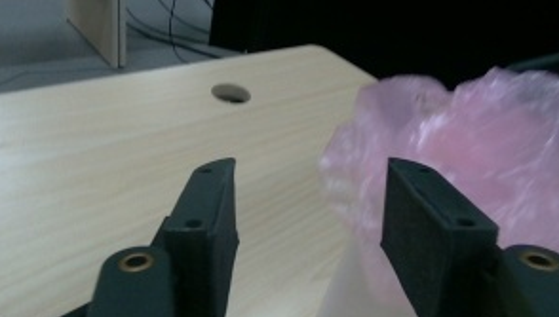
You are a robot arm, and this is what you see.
Does this frame include the table?
yes

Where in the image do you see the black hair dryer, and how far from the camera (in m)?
I can't answer that: there isn't a black hair dryer in the photo.

